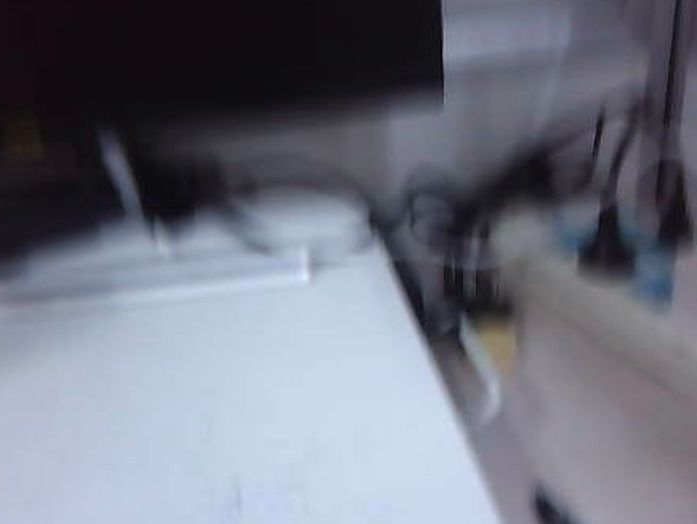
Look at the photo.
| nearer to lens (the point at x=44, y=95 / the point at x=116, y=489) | The point at x=116, y=489 |
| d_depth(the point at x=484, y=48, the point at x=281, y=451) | 0.276m |
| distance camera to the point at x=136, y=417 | 0.336m |
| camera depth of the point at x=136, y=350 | 0.393m |
